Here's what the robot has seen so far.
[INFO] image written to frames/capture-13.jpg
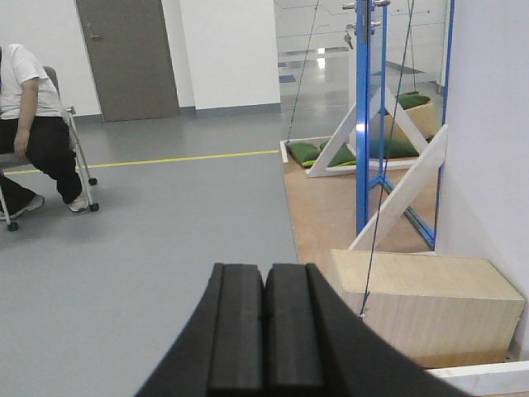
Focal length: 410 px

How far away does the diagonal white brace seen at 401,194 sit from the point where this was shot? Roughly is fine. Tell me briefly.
Maybe 159 centimeters.

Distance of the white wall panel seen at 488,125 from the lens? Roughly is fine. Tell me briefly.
It's about 123 centimeters away.

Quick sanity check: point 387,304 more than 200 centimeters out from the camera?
nope

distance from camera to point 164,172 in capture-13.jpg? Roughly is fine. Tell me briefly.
Roughly 314 centimeters.

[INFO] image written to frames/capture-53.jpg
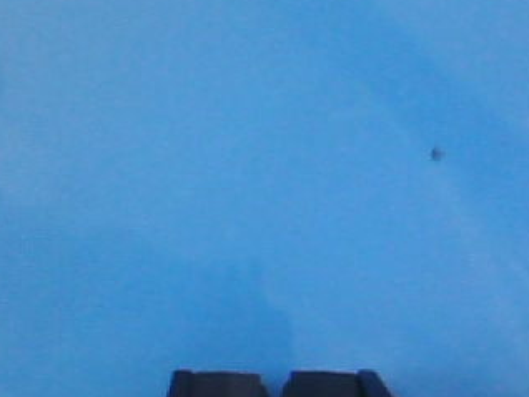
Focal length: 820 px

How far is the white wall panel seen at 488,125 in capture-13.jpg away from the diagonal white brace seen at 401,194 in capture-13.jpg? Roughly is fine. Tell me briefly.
~44 centimeters

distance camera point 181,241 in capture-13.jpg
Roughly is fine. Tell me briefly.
Roughly 211 centimeters from the viewpoint.

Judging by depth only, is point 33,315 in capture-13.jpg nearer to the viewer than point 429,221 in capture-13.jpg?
yep

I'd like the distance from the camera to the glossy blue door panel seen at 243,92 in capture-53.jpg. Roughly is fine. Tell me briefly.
Depth: 13 centimeters.

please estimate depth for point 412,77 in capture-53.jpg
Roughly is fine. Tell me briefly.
The camera is 13 centimeters from point 412,77 in capture-53.jpg.

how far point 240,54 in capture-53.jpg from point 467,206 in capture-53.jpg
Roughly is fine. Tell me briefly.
About 4 centimeters.

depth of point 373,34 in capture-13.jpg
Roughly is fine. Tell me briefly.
I'd say 156 centimeters.

